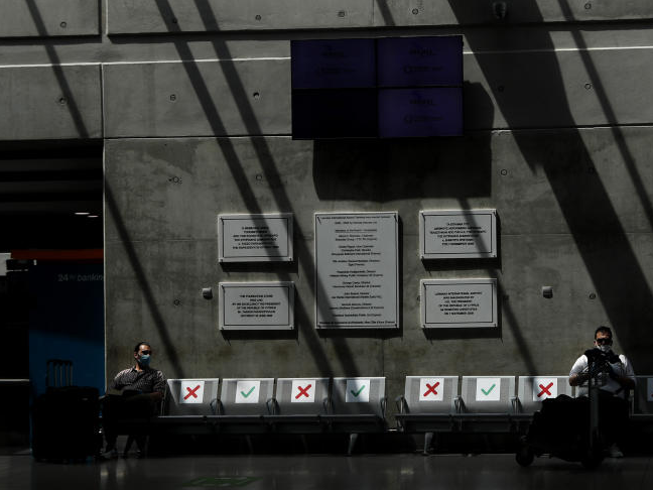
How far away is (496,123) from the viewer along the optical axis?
51.9ft

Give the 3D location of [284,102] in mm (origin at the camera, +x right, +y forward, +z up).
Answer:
(-535, 16219, 1829)

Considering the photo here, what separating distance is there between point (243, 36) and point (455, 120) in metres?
2.99

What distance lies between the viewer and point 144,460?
15.7m

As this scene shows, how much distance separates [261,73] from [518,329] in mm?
4631

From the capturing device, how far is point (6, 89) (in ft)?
55.0

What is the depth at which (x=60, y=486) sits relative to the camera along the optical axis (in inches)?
518

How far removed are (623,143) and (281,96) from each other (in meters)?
4.37

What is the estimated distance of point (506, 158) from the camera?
15807mm

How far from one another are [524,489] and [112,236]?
6.94m

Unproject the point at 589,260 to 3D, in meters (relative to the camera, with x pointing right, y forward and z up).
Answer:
(3.29, 15.68, -0.20)

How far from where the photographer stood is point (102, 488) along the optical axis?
12922mm

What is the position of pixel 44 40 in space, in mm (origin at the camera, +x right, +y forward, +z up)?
(-3688, 16725, 2675)

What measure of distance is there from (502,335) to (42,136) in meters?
6.51

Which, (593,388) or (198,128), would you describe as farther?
(198,128)

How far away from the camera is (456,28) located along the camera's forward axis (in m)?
15.9

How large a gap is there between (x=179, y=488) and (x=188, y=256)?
4370 mm

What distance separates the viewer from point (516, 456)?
14198 millimetres

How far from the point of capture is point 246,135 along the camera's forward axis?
53.4 feet
